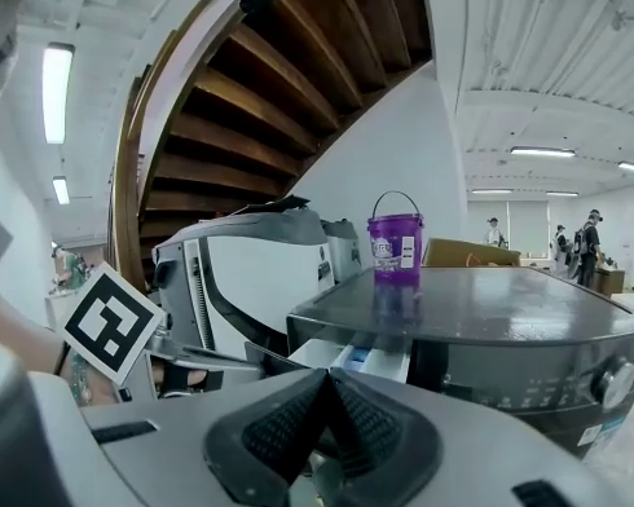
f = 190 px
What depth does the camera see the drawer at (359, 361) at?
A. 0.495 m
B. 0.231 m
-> B
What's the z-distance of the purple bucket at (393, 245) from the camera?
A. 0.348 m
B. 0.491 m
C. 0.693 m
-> B
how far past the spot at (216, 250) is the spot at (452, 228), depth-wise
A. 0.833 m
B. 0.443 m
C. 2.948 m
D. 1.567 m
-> A
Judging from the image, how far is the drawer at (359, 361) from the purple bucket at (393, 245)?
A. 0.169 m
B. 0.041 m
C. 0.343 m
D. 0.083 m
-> C
